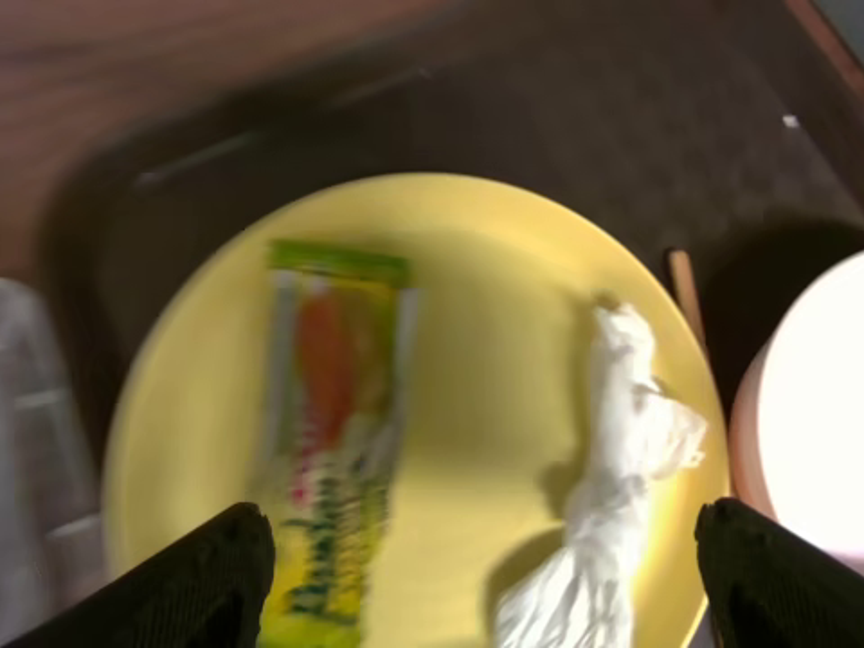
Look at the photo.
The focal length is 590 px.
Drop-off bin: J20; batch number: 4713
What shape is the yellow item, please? Round
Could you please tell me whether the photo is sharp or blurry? The photo is rather blurry, with soft edges throughout.
depth from camera for the green-and-yellow snack wrapper at (332, 450)
Report lengths in m. Round it. Digits only. 0.18
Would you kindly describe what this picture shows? A gripper is positioned over a round yellow plate holding a colourful green-and-yellow wrapper and a crumpled white item, with a rounded white object to the right and a dark surface behind.
In which direction and by how much should the end effector translate sideways to align with the crumpled white tissue at (620, 467)? Report lengths in m. Round it. Digits only. Use signs: + is right. +0.04
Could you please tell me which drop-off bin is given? The drop-off bin is J20.
gripper to the green-and-yellow snack wrapper at (332, 450): go left or go right? left
